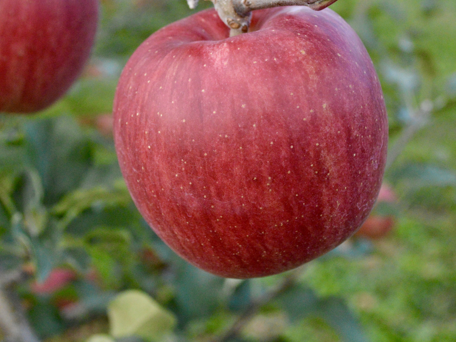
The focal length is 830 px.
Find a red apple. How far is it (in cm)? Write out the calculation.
Pixel: (253, 139)
Edge pixels: (121, 160), (384, 115)
Apparent size = √((384 − 121)² + (160 − 115)²) = 267 px
Physical size ≈ 8.2 cm
Distance from the camera = focal length × physical size / apparent size = 830 × 8.2 / 267 = 25.5 cm
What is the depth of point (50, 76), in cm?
33.7
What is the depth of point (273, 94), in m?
0.249
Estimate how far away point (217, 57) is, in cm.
25.4
